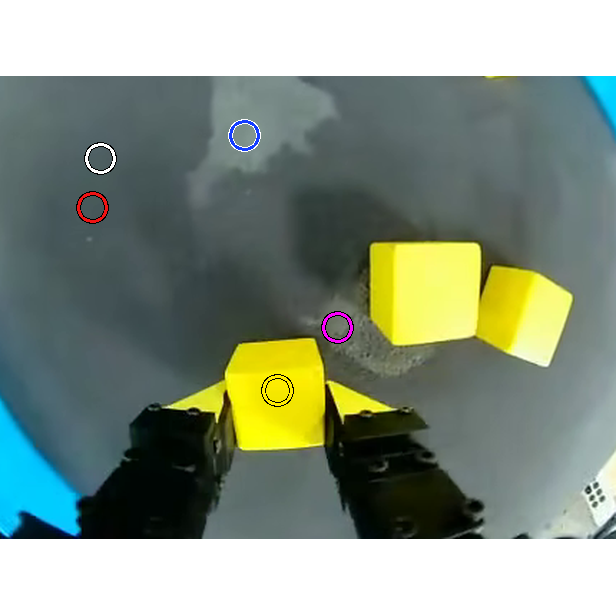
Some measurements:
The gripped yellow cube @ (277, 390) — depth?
9.0 cm.
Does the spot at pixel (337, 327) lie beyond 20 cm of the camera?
Nope.
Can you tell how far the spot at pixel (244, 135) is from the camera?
9.9 cm.
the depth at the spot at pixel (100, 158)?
9.6 cm.
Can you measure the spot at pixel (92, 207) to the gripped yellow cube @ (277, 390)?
10.7 cm.
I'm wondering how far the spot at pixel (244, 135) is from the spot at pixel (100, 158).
6.6 cm.
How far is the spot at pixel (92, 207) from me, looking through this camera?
10.0 cm.
